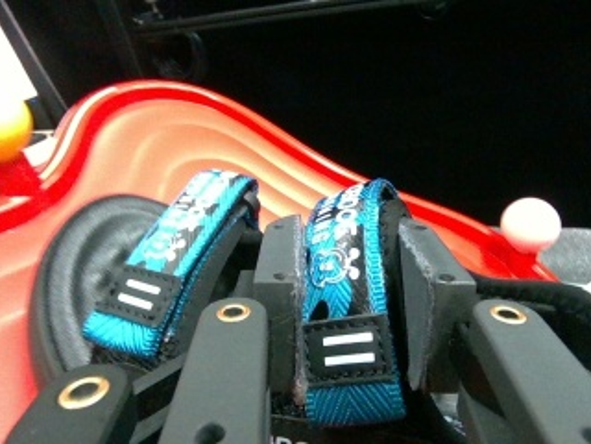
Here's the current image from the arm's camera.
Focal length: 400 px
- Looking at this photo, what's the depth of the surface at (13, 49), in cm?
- 176.3 centimeters
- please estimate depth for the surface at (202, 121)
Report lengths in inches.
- 10.6 inches
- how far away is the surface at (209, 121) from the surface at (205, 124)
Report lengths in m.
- 0.005 meters
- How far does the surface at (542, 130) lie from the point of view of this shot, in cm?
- 124.3 centimeters
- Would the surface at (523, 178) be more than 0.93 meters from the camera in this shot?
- yes
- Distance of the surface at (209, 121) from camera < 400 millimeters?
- yes
